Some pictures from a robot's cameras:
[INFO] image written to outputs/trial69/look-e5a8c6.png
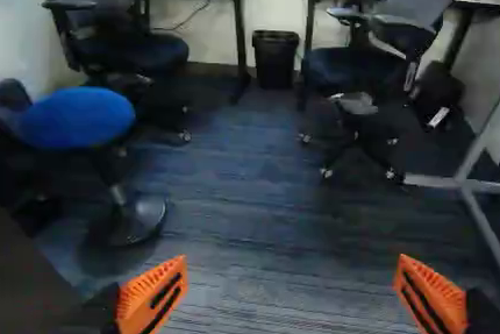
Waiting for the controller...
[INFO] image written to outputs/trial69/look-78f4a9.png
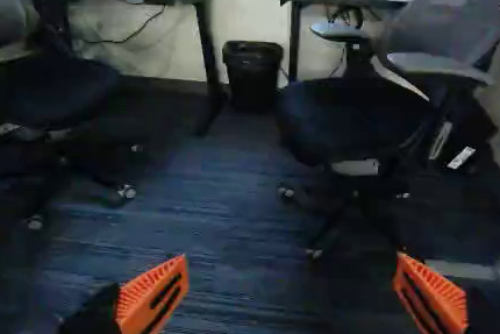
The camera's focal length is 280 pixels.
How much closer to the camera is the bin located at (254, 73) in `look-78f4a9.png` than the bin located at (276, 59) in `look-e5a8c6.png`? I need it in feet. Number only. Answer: 1.6
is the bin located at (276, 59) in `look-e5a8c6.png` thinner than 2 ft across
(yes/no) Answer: yes
